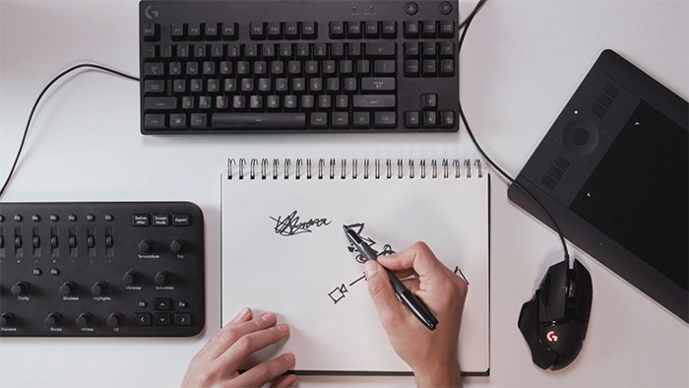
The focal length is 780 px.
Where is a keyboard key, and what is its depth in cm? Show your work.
Location: (259, 120)
Endpoints: (211, 120), (305, 120)
Size in the image = 305 − 211 = 94 px
Physical size ≈ 10.7 cm
Depth = focal length × physical size ÷ size in the image = 780 × 10.7 ÷ 94 = 88.8 cm
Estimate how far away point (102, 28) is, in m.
0.920
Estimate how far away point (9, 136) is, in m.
0.924
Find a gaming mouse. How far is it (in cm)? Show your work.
Location: (557, 315)
Endpoints: (543, 368), (574, 260)
Size in the image = √((574 − 543)² + (368 − 260)²) = 112 px
Physical size ≈ 12.5 cm
Depth = focal length × physical size ÷ size in the image = 780 × 12.5 ÷ 112 = 87.1 cm
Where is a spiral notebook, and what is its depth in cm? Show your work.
Location: (330, 271)
Endpoints: (223, 255), (487, 247)
Size in the image = √((487 − 223)² + (255 − 247)²) = 264 px
Physical size ≈ 30.1 cm
Depth = focal length × physical size ÷ size in the image = 780 × 30.1 ÷ 264 = 88.9 cm
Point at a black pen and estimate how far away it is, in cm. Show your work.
Location: (394, 282)
Endpoints: (344, 226), (434, 329)
Size in the image = √((434 − 344)² + (329 − 226)²) = 137 px
Physical size ≈ 14.5 cm
Depth = focal length × physical size ÷ size in the image = 780 × 14.5 ÷ 137 = 82.6 cm
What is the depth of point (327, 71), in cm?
88.1
